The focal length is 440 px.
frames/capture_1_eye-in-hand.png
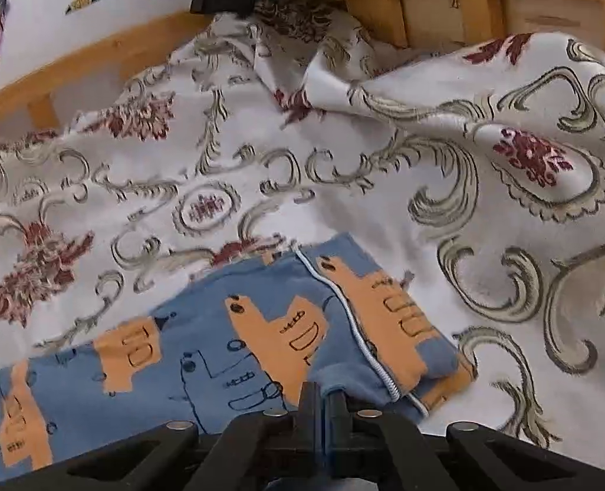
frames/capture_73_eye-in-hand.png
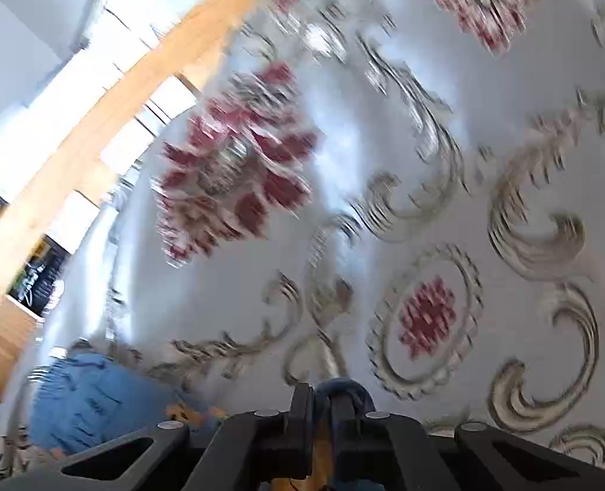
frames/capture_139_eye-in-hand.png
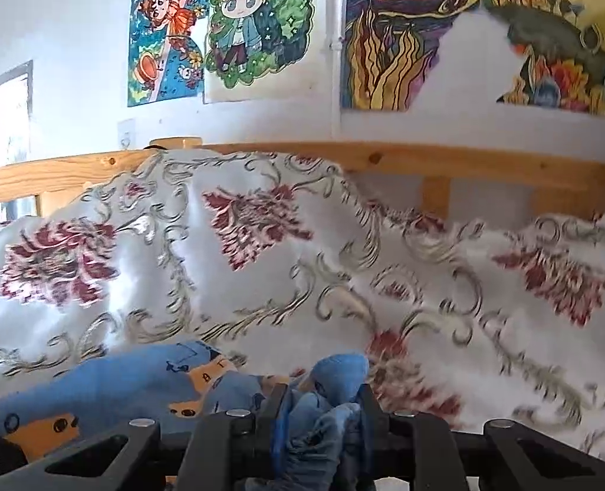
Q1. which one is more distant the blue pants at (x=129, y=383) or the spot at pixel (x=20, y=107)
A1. the spot at pixel (x=20, y=107)

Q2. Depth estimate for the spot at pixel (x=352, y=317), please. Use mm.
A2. approximately 442 mm

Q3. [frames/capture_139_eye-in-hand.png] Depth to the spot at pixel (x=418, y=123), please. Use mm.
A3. approximately 768 mm

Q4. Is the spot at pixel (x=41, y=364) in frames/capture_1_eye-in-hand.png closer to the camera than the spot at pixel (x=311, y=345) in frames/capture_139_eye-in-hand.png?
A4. yes

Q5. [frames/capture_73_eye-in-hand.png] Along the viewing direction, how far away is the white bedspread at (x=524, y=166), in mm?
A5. approximately 236 mm

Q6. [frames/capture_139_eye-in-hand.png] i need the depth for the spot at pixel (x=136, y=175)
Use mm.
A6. approximately 673 mm

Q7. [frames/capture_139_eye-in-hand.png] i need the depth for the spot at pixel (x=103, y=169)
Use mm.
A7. approximately 758 mm

